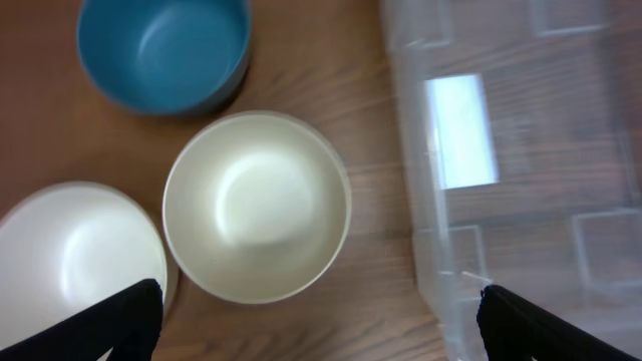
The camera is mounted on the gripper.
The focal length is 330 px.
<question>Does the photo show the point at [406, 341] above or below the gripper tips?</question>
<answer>below</answer>
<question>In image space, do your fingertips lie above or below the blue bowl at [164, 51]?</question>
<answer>below</answer>
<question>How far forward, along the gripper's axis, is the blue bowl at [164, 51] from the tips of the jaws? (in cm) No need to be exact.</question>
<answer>33 cm</answer>
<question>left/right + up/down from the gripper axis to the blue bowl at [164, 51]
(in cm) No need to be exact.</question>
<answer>left: 18 cm; up: 4 cm</answer>
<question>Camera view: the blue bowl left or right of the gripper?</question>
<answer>left</answer>
